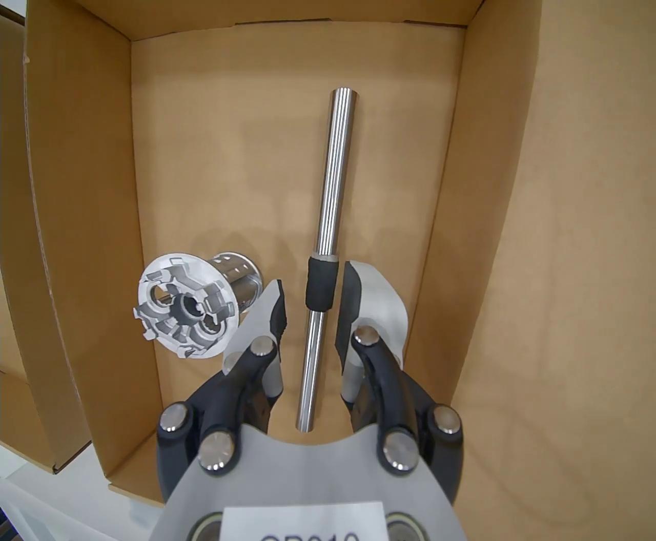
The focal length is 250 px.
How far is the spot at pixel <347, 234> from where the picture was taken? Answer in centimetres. 16.5 centimetres
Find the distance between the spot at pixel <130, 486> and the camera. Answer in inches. 6.6 inches
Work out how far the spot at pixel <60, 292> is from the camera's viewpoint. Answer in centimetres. 13.4 centimetres
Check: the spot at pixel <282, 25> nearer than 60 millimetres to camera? No
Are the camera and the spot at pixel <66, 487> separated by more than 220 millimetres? Yes
